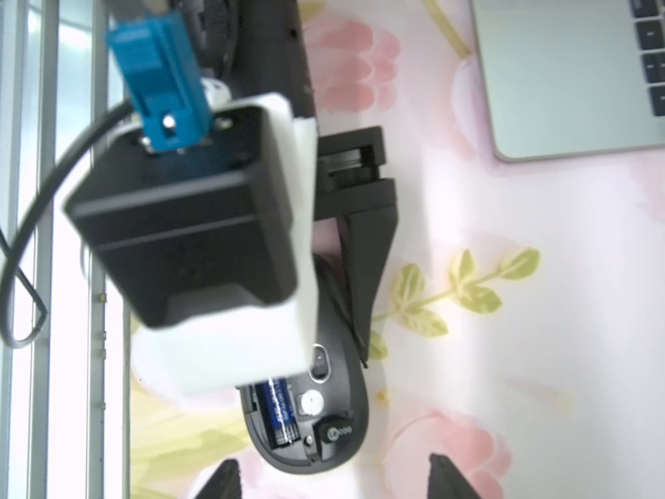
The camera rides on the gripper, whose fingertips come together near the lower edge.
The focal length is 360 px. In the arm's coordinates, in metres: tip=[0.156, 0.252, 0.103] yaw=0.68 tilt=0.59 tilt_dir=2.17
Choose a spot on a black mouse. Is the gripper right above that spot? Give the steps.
Black mouse: at (307, 413)
Spot straight below the gripper: (326, 415)
Offset right in the picture ≈ -0.008 m
Offset up in the picture ≈ 0.000 m
Picture right, in the arm's axes = (cos(yaw), sin(yaw)) = (cos(0.68), sin(0.68)) = (0.778, 0.629)
Picture up, in the arm's axes = (-sin(yaw), cos(yaw)) = (-0.629, 0.778)
Move = offset right × picture right + offset up × picture up = -0.008 × (0.778, 0.629) + 0.000 × (-0.629, 0.778) = (-0.006, -0.005) m
Target = tip + move = (0.156, 0.252) + (-0.006, -0.005) = (0.150, 0.247) m
Length of the move = √((-0.006)² + (-0.005)²) = 0.008 m
Lined up (within 0.02 m)? 0.008 < 0.02, so yes
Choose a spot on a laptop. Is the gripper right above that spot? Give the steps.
Laptop: at (628, 56)
Spot straight below the gripper: (326, 415)
Offset right in the picture ≈ 0.175 m
Offset up in the picture ≈ 0.183 m
Picture right, in the arm's axes = (cos(yaw), sin(yaw)) = (cos(0.68), sin(0.68)) = (0.778, 0.629)
Picture up, in the arm's axes = (-sin(yaw), cos(yaw)) = (-0.629, 0.778)
Move = offset right × picture right + offset up × picture up = 0.175 × (0.778, 0.629) + 0.183 × (-0.629, 0.778) = (0.021, 0.252) m
Target = tip + move = (0.156, 0.252) + (0.021, 0.252) = (0.177, 0.504) m
Length of the move = √(0.021² + 0.252²) = 0.253 m
Lined up (within 0.02 m)? 0.253 ≥ 0.02, so no
